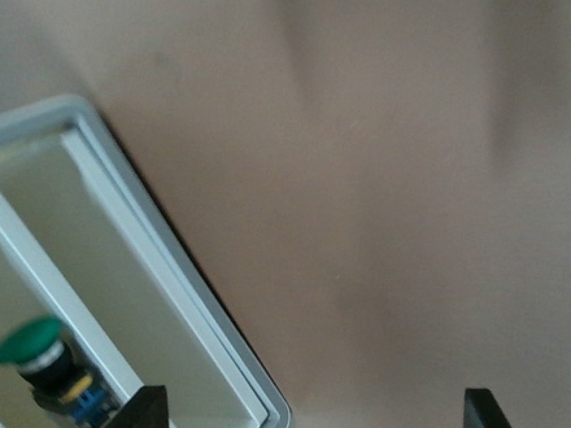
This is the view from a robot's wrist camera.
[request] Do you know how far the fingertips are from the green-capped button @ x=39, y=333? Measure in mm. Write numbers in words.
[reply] two hundred twenty-five millimetres
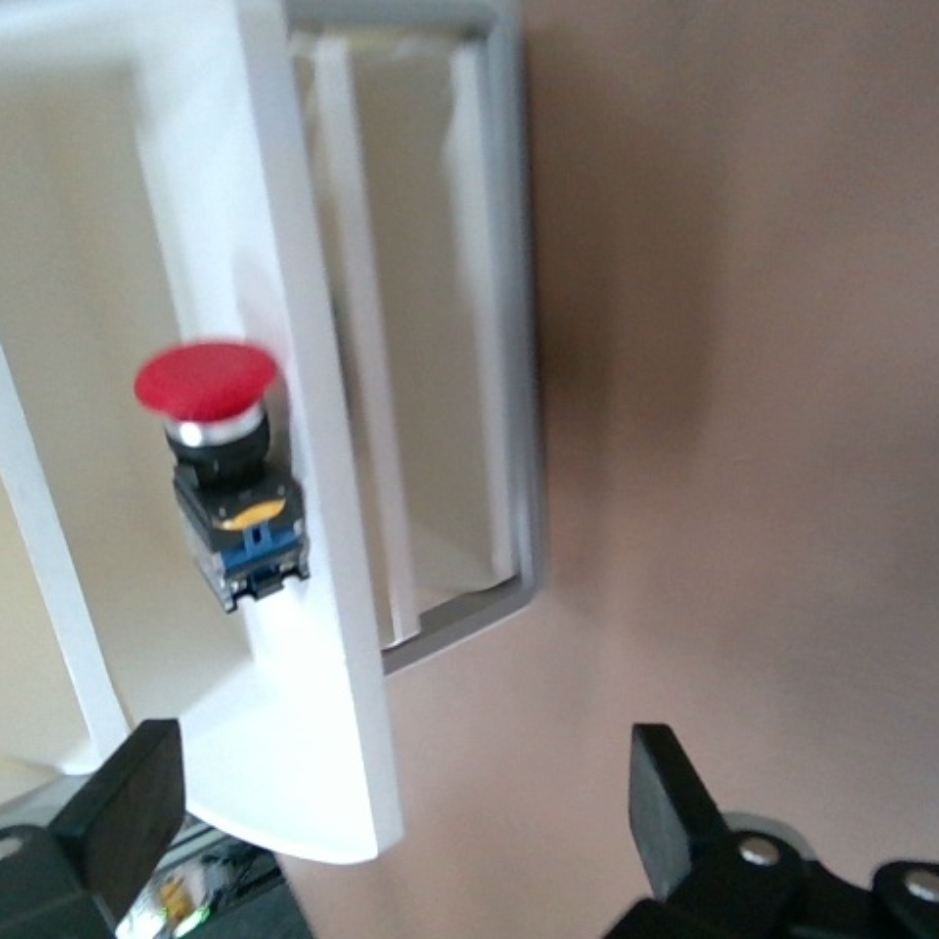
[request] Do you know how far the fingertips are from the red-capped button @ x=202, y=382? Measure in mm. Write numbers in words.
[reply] one hundred nineteen millimetres
